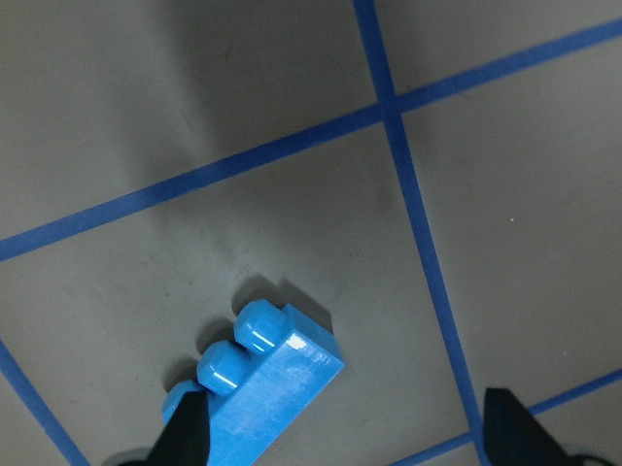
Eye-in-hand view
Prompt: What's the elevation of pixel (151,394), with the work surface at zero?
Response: approx. 0.000 meters

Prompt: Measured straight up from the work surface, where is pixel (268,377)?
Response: approx. 0.031 meters

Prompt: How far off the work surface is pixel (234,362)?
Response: approx. 0.024 meters

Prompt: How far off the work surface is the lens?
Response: approx. 0.233 meters

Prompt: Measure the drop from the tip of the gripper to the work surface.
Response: approx. 0.102 meters

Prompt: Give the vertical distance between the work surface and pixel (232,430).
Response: approx. 0.031 meters

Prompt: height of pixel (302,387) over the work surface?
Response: approx. 0.031 meters

